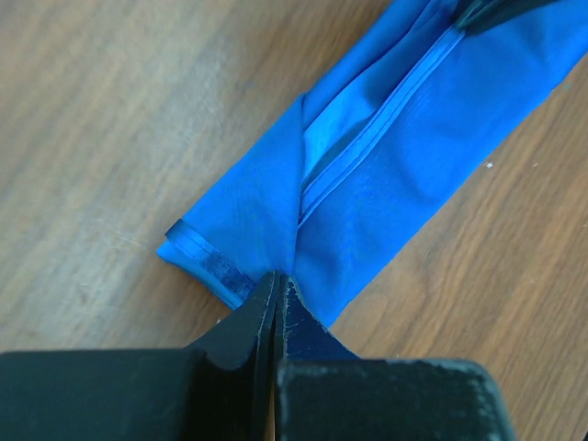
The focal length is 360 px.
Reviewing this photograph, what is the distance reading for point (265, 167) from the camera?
0.475 feet

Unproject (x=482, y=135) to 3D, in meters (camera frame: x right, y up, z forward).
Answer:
(0.089, 0.043, 0.172)

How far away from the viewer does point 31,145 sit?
0.446 feet

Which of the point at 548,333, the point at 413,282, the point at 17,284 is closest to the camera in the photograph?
the point at 17,284

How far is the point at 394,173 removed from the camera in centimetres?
16.2

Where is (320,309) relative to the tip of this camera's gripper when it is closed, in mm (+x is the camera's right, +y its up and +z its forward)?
(17, -13, 10)

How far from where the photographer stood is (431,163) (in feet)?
0.55

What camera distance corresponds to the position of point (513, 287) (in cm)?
19.8

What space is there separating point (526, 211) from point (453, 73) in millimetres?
88

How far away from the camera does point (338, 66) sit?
0.510 feet

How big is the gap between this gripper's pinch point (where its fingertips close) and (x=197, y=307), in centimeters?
4.0

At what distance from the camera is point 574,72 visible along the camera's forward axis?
0.643 ft

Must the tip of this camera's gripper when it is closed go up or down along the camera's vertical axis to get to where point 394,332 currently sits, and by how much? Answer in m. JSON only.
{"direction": "down", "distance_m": 0.031}

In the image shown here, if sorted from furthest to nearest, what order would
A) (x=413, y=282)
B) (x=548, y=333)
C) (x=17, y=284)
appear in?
1. (x=548, y=333)
2. (x=413, y=282)
3. (x=17, y=284)

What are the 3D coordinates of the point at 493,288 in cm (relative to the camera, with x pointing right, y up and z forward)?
(10.6, -3.5, 19.5)

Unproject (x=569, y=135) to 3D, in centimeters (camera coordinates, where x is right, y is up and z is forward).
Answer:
(15.1, 4.9, 19.9)

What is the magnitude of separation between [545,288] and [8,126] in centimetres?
27.1

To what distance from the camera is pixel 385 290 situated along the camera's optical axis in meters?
0.18

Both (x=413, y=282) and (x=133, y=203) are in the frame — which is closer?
(x=133, y=203)

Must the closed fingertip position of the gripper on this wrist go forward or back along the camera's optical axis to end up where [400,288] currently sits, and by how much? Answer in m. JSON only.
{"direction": "forward", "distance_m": 0.032}

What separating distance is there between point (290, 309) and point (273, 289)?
0.02 meters

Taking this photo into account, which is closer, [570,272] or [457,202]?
[457,202]

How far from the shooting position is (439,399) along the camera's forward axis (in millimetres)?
31

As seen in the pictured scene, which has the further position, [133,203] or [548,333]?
[548,333]

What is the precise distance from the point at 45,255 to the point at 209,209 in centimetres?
6.7

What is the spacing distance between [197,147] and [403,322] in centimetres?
13.1
